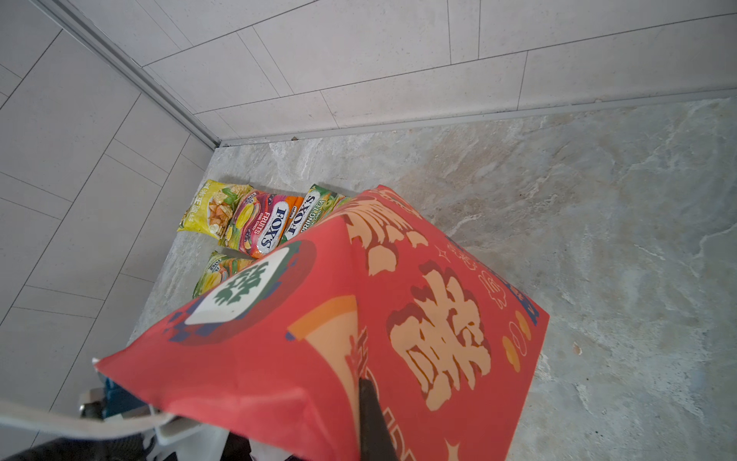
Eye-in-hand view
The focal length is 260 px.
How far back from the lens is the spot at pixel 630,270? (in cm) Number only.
28.3
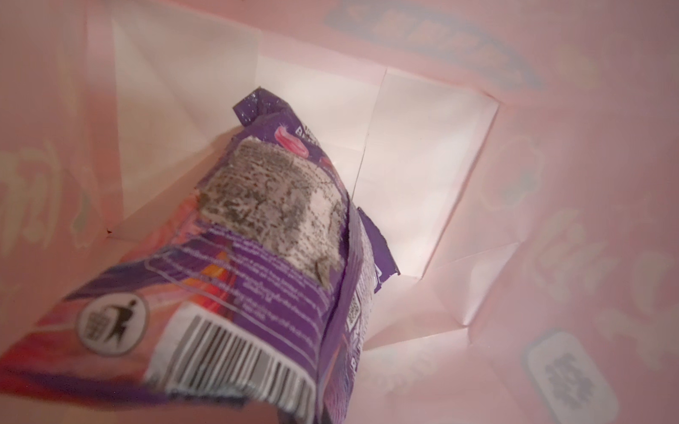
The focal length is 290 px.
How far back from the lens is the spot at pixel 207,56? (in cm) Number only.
15.3
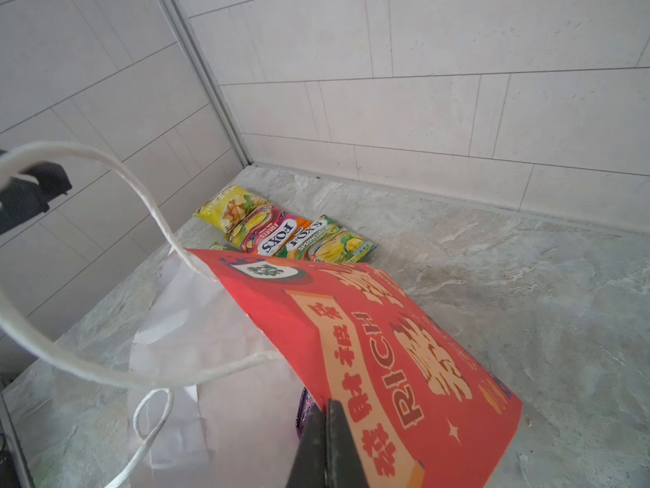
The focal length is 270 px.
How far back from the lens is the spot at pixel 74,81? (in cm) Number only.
56.7
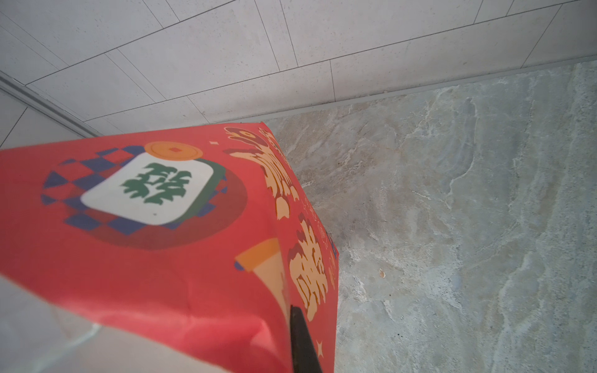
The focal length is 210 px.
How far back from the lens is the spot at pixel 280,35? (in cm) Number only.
35.4
